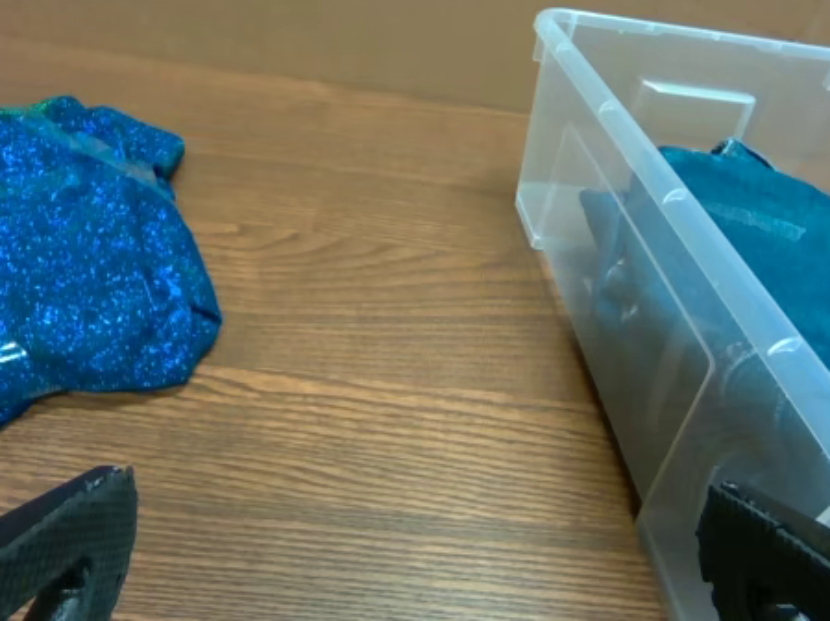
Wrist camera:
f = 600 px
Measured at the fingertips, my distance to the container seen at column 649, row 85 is 413 millimetres.
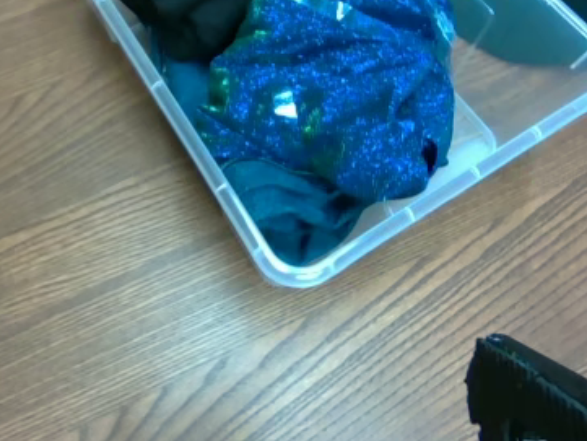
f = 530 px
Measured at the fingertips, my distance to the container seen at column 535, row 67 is 389 millimetres.
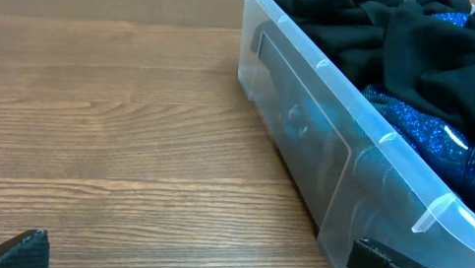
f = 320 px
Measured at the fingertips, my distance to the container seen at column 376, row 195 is 141 millimetres.
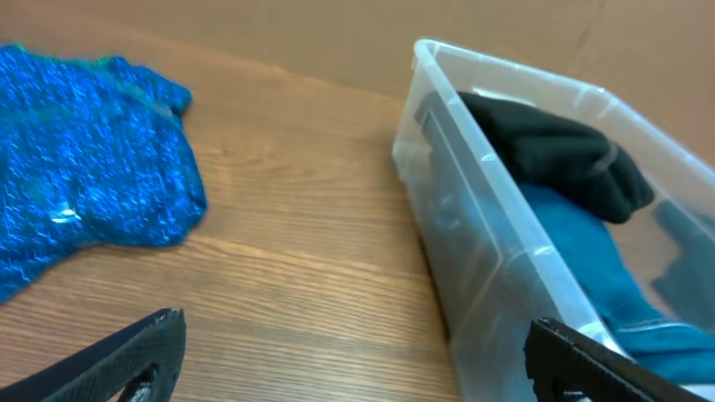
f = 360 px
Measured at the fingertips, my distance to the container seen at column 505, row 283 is 148 millimetres.
